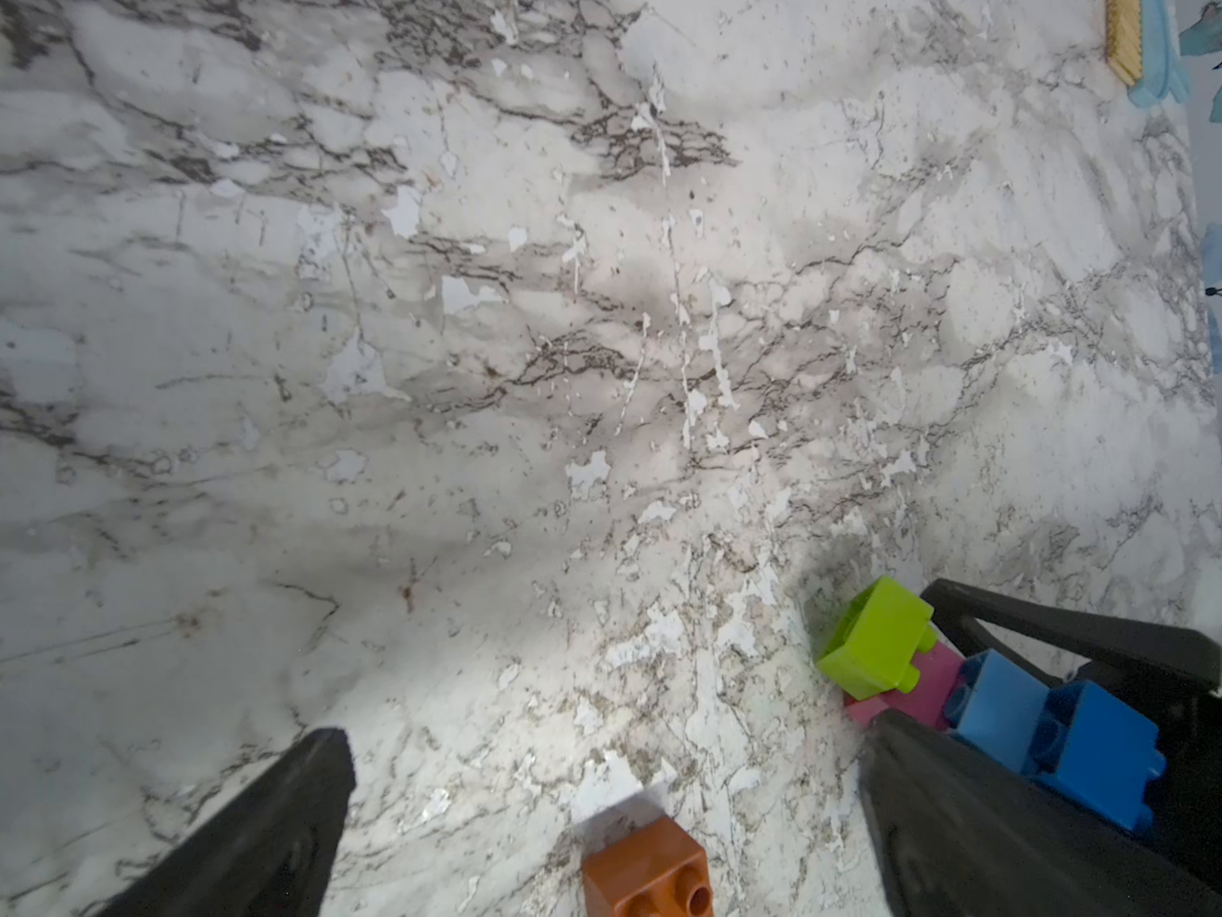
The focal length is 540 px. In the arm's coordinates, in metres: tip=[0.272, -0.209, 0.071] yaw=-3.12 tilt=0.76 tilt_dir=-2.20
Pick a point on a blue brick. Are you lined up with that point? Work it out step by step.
Blue brick: pixel (1095, 759)
Going straight down, the gripper lands at: (488, 670)
Offset right in the picture: about 0.150 m
Offset up in the picture: about -0.025 m
Picture right, in the arm's axes = (cos(yaw), sin(yaw)) = (cos(-3.12), sin(-3.12)) = (-1.000, -0.022)
Picture up, in the arm's axes = (-sin(yaw), cos(yaw)) = (0.022, -1.000)
Move = offset right * picture right + offset up * picture up = 0.150 * (-1.000, -0.022) + (-0.025) * (0.022, -1.000) = (-0.151, 0.022) m
New position = tip + move = (0.272, -0.209) + (-0.151, 0.022) = (0.121, -0.187) m
Distance to move = sqrt((-0.151)^2 + 0.022^2) = 0.153 m
Lined up (within 0.02 m)? 0.153 >= 0.02, so no
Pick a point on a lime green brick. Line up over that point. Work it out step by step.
Lime green brick: pixel (884, 630)
Going straight down, the gripper lands at: (488, 670)
Offset right in the picture: about 0.130 m
Offset up in the picture: about 0.002 m
Picture right, in the arm's axes = (cos(yaw), sin(yaw)) = (cos(-3.12), sin(-3.12)) = (-1.000, -0.022)
Picture up, in the arm's axes = (-sin(yaw), cos(yaw)) = (0.022, -1.000)
Move = offset right * picture right + offset up * picture up = 0.130 * (-1.000, -0.022) + 0.002 * (0.022, -1.000) = (-0.130, -0.005) m
New position = tip + move = (0.272, -0.209) + (-0.130, -0.005) = (0.142, -0.214) m
Distance to move = sqrt((-0.130)^2 + (-0.005)^2) = 0.130 m
Lined up before the move (within 0.02 m)? 0.130 >= 0.02, so no
